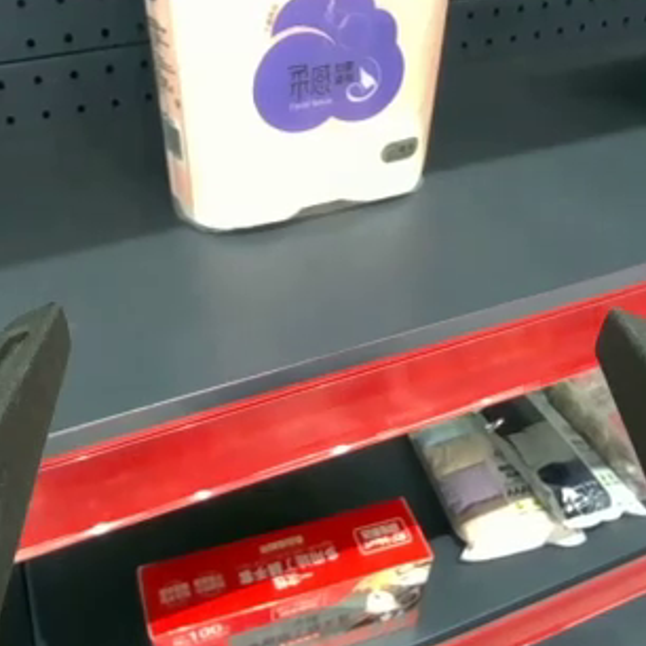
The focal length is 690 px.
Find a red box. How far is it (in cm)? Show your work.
Location: (267, 600)
Endpoints: (150, 636), (428, 549)
Span in the image = √((428 - 150)² + (636 - 549)²) = 291 px
Real span ≈ 24.2 cm
Distance = focal length × real span / span in the image = 690 × 24.2 / 291 = 57.4 cm
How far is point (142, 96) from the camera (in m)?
0.522
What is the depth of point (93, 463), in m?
0.302
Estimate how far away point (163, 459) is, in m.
0.311
